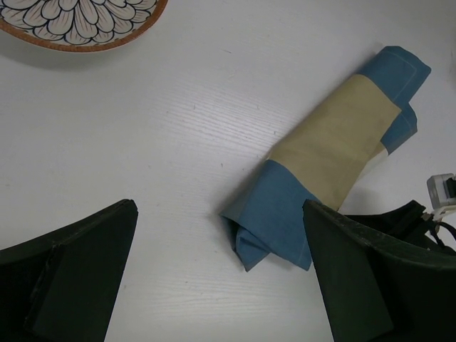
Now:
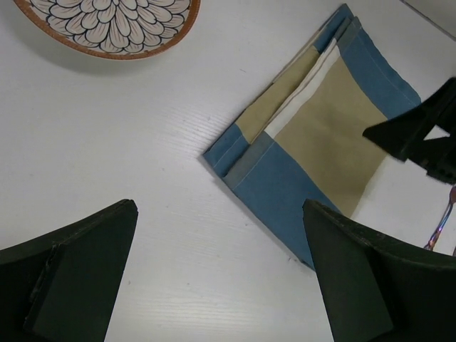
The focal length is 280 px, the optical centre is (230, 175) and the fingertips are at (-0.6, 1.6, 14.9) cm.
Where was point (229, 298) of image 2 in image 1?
[229, 292]
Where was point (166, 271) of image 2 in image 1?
[162, 271]
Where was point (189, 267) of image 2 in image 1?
[186, 265]
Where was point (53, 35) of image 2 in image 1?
[8, 30]
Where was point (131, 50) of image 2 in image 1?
[100, 40]
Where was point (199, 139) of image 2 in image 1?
[185, 131]
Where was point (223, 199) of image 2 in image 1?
[217, 193]
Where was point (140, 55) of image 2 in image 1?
[111, 45]
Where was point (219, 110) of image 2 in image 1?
[205, 97]
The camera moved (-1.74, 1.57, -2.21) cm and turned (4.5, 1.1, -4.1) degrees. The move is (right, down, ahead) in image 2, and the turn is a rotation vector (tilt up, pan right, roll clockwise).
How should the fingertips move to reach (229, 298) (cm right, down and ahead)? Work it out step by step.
Match in image 1: (229, 292)
Lens distortion: small
Corrected for the turn = (229, 292) rotated by (-4.5, -1.1, 4.1) degrees = (214, 318)
Shift in y = 318 - 298 = 20 px
Pixels from centre = 318 - 175 = 143 px
Depth = (focal length * move down - pixels from centre * move ahead) / shift = (280 * 1.57 - 143 * (-2.21)) / 20 = (439.6 - (-316.03)) / 20 = 755.63 / 20 = 37.8 cm
Right of the camera: about 0.0 cm
Down from the camera: about 16.8 cm
Offset = (right, down, depth) - fingertips = (0.0, 16.8, 37.8) - (-0.6, 1.6, 14.9) = (0.6, 15.2, 22.9) cm
Would the fingertips close on that exact spot? no
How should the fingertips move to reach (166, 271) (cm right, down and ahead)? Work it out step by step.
Match in image 1: (162, 271)
Lens distortion: small
Corrected for the turn = (162, 271) rotated by (-4.5, -1.1, 4.1) degrees = (146, 291)
Shift in x = 146 - 166 = -20 px
Pixels from centre = 146 - 230 = -84 px
Depth = (focal length * move right - pixels from centre * move ahead) / shift = (280 * (-1.74) - (-84) * (-2.21)) / (-20) = (-487.2 - 185.64) / (-20) = -672.84 / (-20) = 33.6 cm
Right of the camera: about -7.7 cm
Down from the camera: about 11.7 cm
Offset = (right, down, depth) - fingertips = (-7.7, 11.7, 33.6) - (-0.6, 1.6, 14.9) = (-7.1, 10.1, 18.7) cm
Would the fingertips close on that exact spot? no
